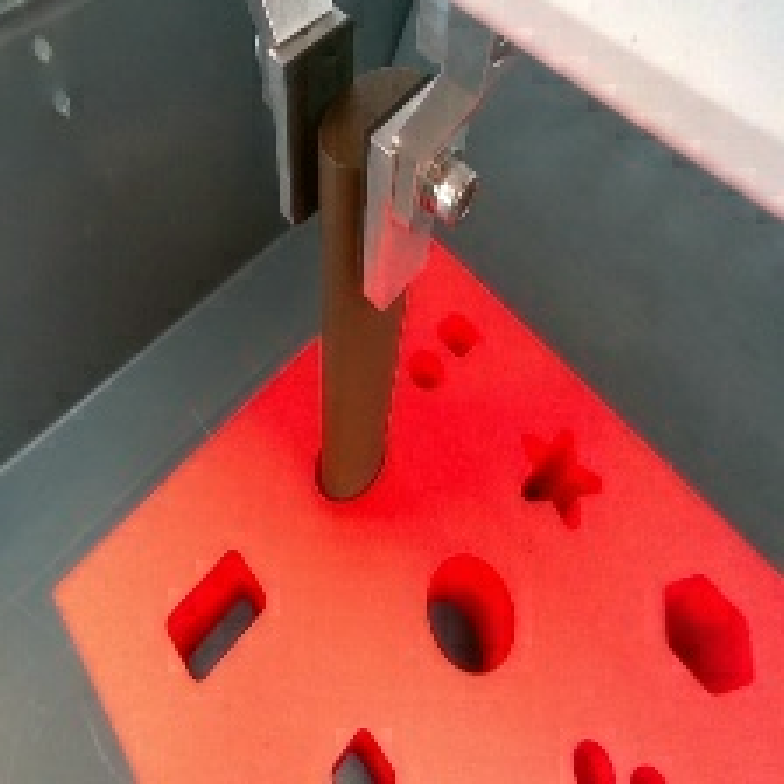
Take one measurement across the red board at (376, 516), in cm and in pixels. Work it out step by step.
Physical size ≈ 25.4 cm
Endpoints: (131, 516), (715, 516)
Size in pixels = 715 − 131 = 584 px
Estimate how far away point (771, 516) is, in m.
0.274
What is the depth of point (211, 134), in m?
0.309
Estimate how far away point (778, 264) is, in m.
0.270
